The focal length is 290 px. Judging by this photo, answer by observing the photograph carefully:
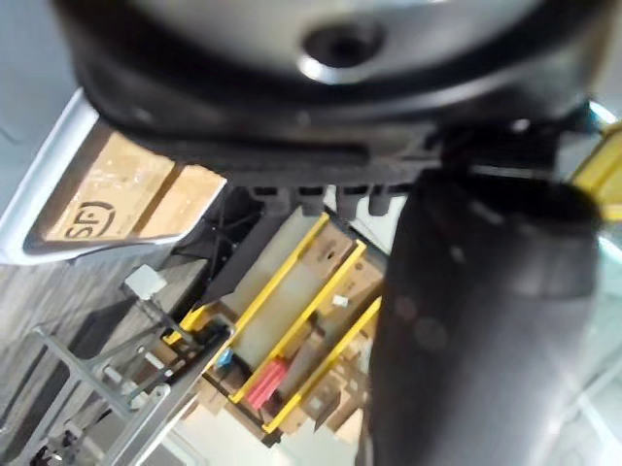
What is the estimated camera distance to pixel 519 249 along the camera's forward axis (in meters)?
0.044

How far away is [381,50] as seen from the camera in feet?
0.134

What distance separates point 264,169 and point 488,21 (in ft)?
0.145

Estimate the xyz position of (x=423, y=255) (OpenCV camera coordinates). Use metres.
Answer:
(0.018, 0.001, 0.053)

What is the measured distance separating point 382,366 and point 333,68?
57 mm

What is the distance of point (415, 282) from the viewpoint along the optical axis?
0.055 metres

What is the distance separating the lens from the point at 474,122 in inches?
1.87

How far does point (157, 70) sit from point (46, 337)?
213.8cm

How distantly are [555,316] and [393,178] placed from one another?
0.135 feet

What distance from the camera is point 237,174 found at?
0.066 meters

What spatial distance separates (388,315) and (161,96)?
57 mm

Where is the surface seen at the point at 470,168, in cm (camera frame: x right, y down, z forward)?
(2.5, -1.4, 5.0)

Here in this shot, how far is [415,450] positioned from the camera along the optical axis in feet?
0.182

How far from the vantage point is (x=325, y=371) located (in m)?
1.929

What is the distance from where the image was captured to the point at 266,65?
43 millimetres

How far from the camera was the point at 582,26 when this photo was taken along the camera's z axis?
0.037m

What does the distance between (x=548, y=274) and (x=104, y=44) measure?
0.239ft

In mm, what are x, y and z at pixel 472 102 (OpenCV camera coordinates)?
(23, -22, 44)
